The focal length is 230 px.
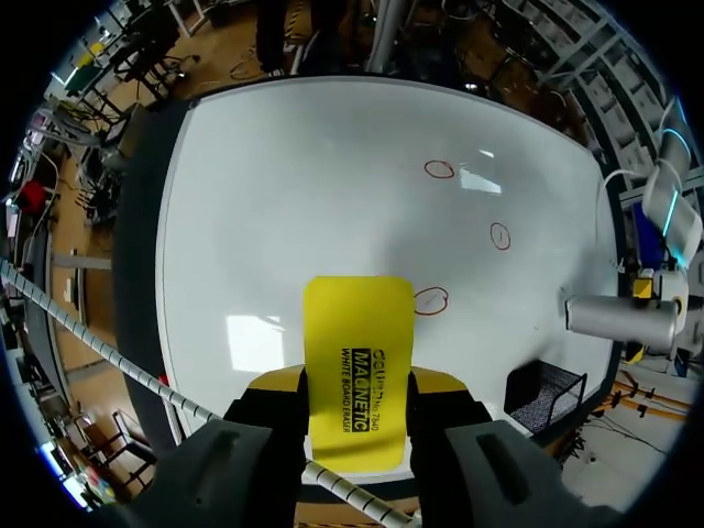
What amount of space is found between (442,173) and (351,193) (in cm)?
11.5

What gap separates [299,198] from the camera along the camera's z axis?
239 millimetres

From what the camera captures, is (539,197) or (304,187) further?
(539,197)

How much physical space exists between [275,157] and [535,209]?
1.187ft

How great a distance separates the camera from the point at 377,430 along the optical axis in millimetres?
90

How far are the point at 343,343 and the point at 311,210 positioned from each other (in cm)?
17.8

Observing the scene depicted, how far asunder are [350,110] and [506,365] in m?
0.40

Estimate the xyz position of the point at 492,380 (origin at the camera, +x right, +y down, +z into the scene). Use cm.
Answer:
(17.8, 14.6, 24.5)

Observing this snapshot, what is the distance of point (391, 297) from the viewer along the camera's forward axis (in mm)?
98

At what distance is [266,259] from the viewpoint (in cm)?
23.4

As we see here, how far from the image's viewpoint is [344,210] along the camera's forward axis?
0.24 m

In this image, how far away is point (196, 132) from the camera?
23.2cm

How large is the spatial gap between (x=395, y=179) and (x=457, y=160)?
0.305 ft

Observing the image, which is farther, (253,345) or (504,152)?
(504,152)

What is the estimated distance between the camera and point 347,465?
0.281ft

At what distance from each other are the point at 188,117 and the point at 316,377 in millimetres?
408

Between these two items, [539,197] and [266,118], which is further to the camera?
[539,197]

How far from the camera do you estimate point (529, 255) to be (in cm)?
25.6

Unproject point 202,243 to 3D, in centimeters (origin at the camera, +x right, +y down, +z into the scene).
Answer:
(-18.3, -3.1, 22.9)

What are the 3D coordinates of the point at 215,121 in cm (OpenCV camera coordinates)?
(-20.5, -21.3, 23.5)

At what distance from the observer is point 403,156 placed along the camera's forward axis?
249mm
